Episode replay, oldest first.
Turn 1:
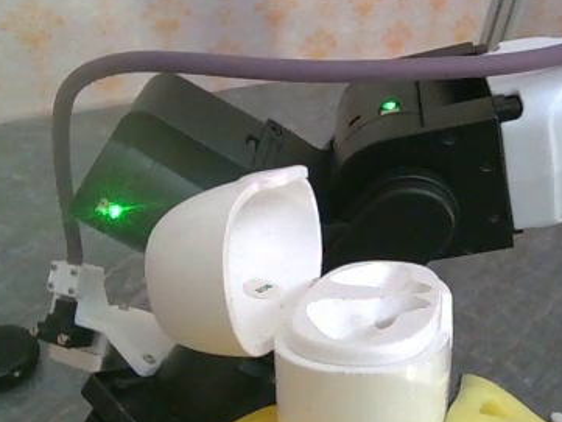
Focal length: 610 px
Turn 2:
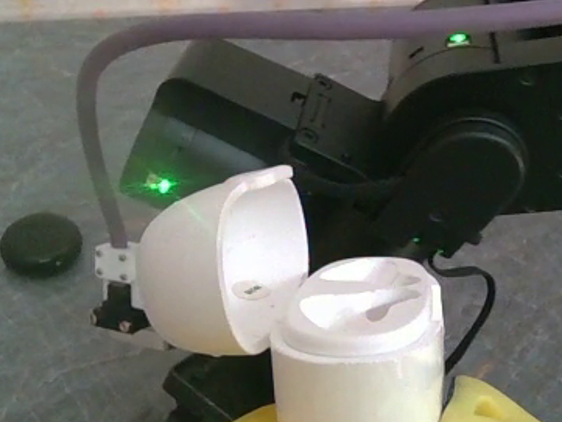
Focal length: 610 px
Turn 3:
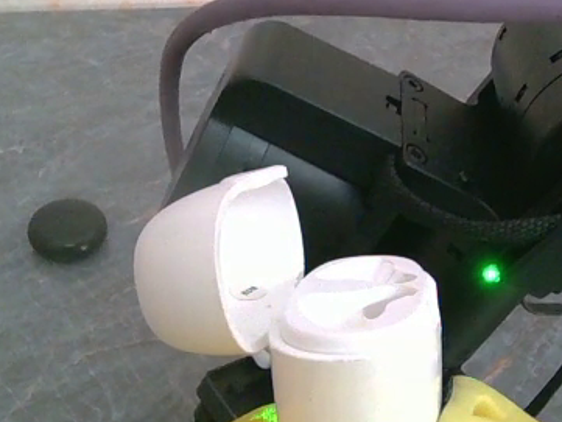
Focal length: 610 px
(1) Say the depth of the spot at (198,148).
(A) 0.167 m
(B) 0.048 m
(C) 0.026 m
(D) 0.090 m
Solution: A
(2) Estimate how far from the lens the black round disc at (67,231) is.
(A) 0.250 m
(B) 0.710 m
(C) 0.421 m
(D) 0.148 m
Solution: C
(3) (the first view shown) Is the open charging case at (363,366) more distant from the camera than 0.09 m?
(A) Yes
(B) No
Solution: B
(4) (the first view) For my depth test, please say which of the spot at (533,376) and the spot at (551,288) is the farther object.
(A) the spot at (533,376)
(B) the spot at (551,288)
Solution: B
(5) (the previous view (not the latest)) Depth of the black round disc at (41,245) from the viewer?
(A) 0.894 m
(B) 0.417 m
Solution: B
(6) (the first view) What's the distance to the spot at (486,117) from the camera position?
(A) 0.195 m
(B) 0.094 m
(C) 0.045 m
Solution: A
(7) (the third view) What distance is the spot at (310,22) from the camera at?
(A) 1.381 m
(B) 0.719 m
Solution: B
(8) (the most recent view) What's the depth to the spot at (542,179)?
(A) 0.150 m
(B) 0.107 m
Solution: A
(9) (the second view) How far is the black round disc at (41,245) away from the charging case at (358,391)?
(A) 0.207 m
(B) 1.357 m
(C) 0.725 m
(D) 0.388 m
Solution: D
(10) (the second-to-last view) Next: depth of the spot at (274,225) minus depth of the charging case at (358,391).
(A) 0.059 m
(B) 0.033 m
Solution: B
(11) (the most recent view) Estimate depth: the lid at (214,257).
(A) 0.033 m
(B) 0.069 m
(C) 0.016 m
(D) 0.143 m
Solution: B
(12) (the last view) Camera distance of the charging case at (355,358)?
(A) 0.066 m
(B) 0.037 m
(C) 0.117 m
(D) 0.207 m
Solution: A
